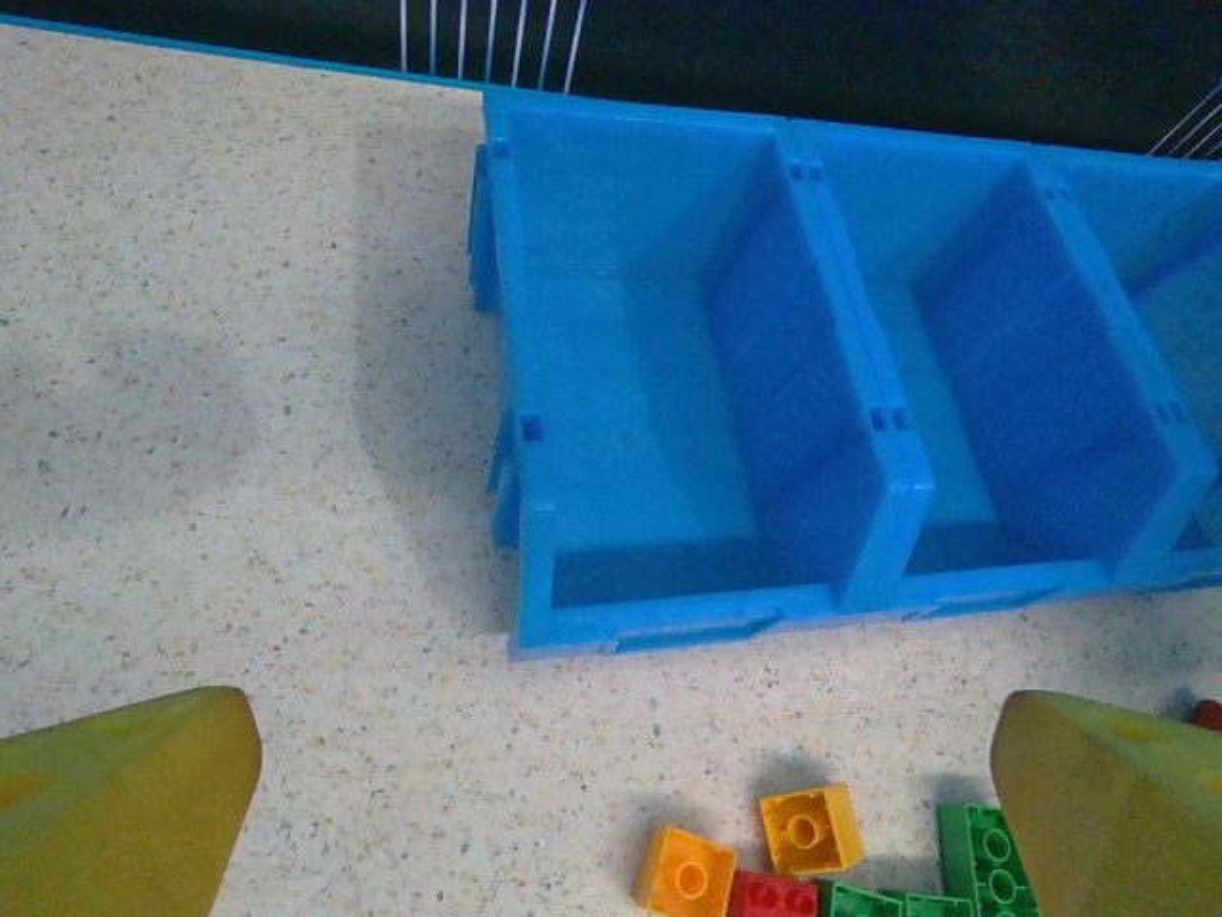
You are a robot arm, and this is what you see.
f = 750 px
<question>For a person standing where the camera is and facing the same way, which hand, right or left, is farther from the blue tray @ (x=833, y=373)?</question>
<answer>left</answer>
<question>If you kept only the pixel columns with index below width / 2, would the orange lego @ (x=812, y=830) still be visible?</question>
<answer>no</answer>
